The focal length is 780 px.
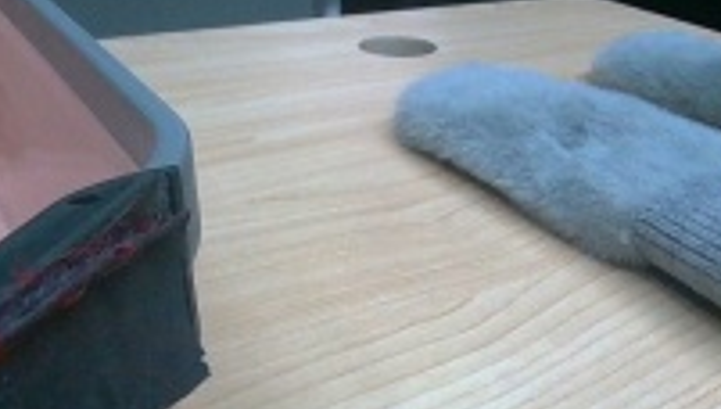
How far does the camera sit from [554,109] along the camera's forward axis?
30.7 centimetres

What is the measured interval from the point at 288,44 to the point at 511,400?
34.9 cm

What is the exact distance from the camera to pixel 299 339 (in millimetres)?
224

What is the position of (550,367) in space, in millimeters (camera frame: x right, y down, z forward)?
(52, 45, 209)

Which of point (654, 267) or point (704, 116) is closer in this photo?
point (654, 267)

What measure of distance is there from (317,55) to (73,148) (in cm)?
30.4

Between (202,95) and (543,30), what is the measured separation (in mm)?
264

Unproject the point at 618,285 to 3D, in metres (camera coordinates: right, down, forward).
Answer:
(0.084, 0.027, 0.246)

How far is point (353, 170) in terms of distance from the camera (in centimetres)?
32.8

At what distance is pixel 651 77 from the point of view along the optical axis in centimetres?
39.3

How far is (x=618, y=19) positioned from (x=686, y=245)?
0.408 meters

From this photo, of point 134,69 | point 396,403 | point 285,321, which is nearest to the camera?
point 396,403

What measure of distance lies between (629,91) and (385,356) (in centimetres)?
25.9

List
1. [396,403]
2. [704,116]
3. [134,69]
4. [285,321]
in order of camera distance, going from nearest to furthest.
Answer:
[396,403] < [285,321] < [704,116] < [134,69]

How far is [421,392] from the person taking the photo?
0.201 meters

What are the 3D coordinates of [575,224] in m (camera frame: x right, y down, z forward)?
(0.075, 0.007, 0.265)

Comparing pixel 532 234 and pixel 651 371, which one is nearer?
pixel 651 371

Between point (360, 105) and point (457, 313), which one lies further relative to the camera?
point (360, 105)

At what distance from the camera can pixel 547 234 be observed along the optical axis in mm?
276

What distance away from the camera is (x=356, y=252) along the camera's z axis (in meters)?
0.267

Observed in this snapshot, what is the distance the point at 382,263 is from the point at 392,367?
0.054 m

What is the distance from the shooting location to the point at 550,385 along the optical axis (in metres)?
0.202

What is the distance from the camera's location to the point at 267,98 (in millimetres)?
407
